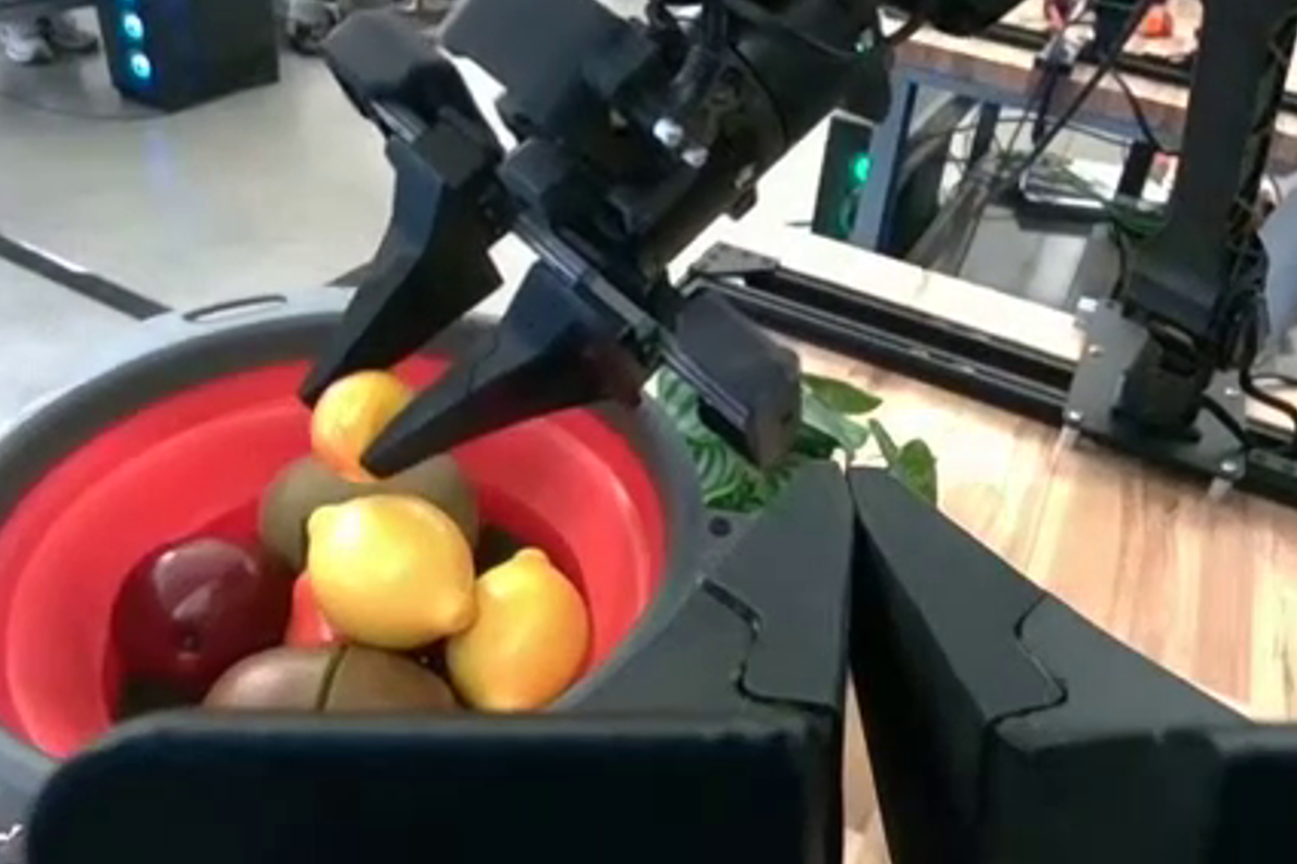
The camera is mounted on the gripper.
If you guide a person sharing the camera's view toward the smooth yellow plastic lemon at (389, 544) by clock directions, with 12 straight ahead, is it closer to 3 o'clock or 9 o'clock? 9 o'clock
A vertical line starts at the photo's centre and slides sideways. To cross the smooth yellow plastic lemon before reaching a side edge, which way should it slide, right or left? left
